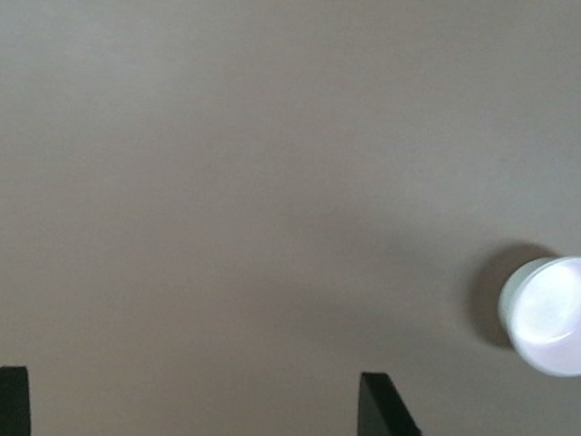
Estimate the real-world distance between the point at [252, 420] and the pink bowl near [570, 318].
353 mm
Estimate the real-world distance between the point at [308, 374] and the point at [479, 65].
370 mm
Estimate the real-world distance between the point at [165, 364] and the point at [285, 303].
145 mm
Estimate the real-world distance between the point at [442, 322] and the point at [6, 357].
471 mm
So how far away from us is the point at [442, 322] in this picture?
626 mm
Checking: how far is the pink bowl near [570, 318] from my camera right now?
623 mm
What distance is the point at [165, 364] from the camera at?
600 mm
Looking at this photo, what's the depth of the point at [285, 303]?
604 mm
